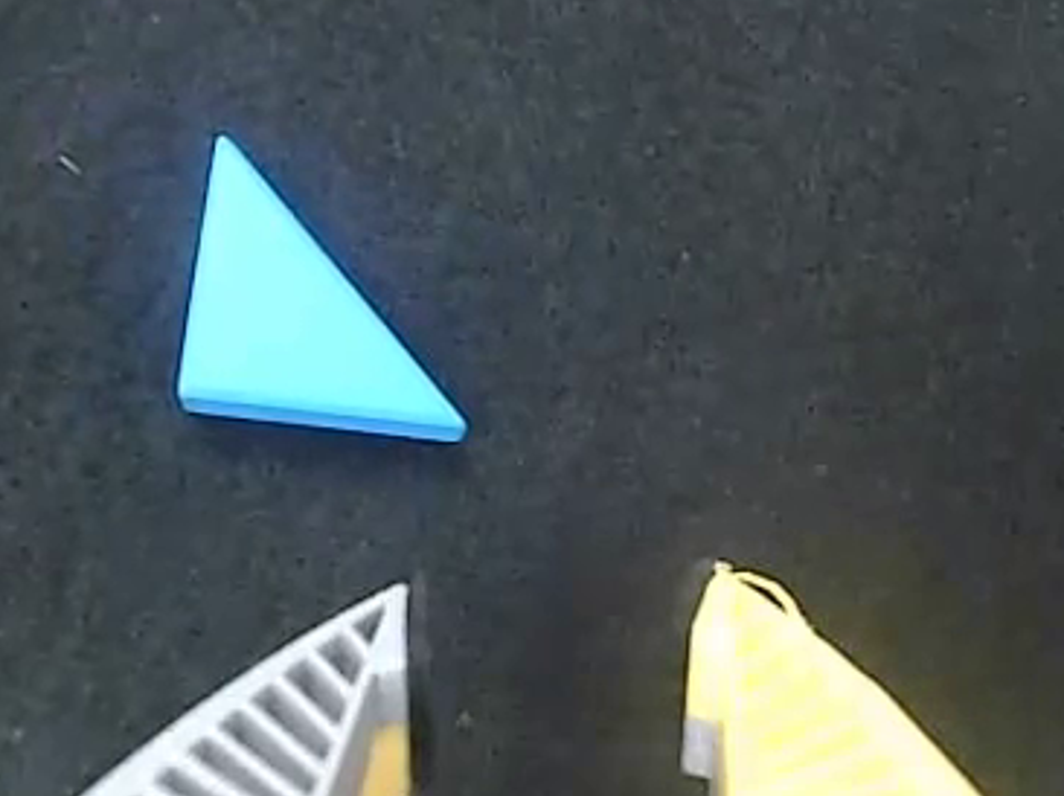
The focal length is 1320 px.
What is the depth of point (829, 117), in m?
0.18
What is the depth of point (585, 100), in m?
0.18
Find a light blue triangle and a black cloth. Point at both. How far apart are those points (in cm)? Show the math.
Light blue triangle: pixel (283, 341), depth ≈ 15.7 cm
Black cloth: pixel (891, 178), depth ≈ 18.2 cm
Offset in the image plane ≈ 8.3 cm
Depth offset = 18.2 − 15.7 = 2.5 cm
Total distance = √(offset in the image plane² + depth offset²) = √(8.3² + 2.5²) = 8.7 cm
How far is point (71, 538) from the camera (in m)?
0.16
